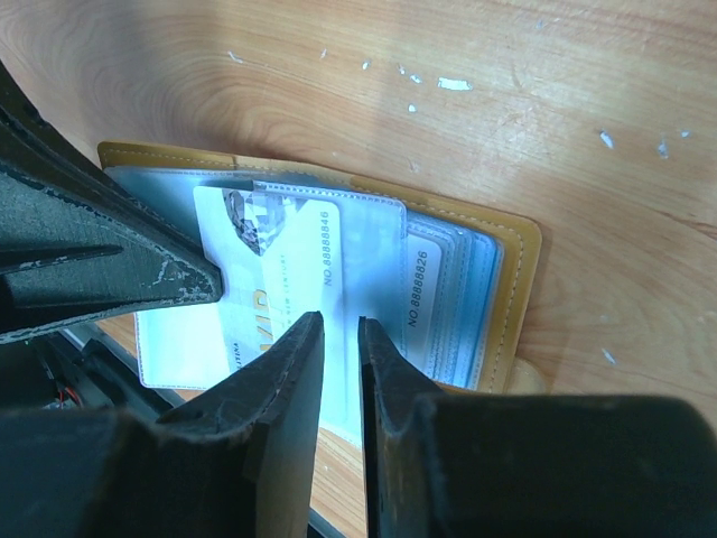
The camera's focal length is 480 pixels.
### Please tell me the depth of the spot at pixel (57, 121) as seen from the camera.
approx. 9.7 inches

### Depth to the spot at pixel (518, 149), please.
approx. 4.5 inches

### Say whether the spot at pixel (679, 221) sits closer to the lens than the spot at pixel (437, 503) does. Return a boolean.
false

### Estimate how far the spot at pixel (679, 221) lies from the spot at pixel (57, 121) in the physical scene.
approx. 10.8 inches

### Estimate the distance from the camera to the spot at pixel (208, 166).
approx. 6.4 inches

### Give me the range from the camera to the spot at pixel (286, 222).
approx. 5.9 inches

